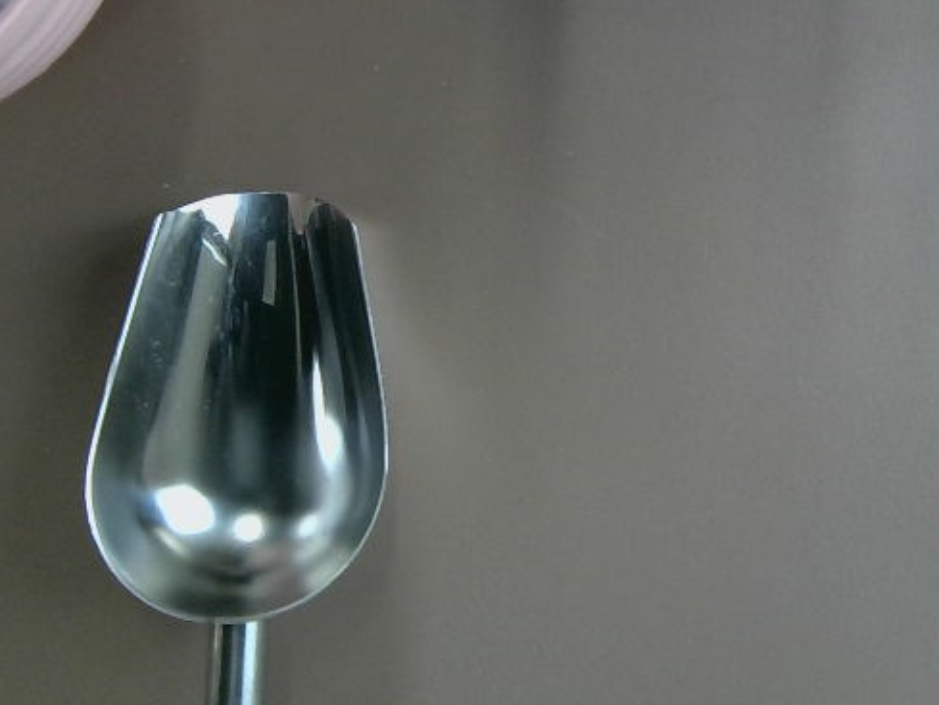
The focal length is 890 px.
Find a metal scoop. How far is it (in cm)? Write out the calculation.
Position in the image: (239, 458)
Opposite edges: (94, 432), (379, 504)
Size in pixels = sqrt((379 - 94)^2 + (504 - 432)^2) = 294 px
Real size: about 9.9 cm
Depth = focal length * real size / size in pixels = 890 * 9.9 / 294 = 30.0 cm
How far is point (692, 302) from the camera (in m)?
0.355
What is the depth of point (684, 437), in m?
0.355
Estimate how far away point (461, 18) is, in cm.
34.6
